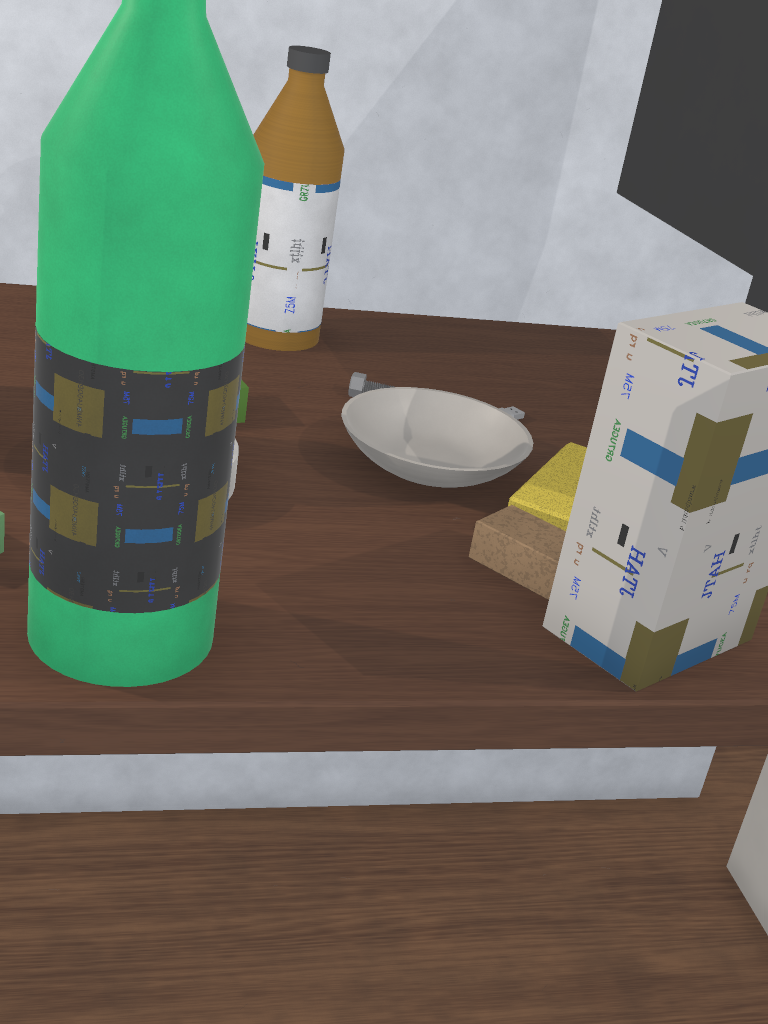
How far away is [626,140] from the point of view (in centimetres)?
120.9

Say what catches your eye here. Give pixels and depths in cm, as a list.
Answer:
- bowl (436, 436): 86.8 cm

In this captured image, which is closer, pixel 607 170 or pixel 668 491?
pixel 668 491

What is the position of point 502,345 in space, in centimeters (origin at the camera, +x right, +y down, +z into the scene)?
(9.9, -13.9, 106.7)

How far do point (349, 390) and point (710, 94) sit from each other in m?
0.37

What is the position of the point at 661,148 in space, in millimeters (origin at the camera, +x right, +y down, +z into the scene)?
(229, -300, 1058)

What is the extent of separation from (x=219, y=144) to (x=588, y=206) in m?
0.81

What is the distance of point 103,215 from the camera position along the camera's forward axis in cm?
48.2

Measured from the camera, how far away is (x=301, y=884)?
55.83 inches

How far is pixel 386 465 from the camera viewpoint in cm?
78.9

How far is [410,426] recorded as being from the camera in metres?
0.87

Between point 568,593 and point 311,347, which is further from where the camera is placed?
point 311,347

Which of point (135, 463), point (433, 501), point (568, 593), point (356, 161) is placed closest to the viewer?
point (135, 463)

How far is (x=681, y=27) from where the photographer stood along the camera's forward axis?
1027 millimetres

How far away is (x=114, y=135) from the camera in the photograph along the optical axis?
0.47 m

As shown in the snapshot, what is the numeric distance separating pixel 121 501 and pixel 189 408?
5.0 cm

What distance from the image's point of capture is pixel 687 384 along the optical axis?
1.904ft

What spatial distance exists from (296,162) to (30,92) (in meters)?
0.31
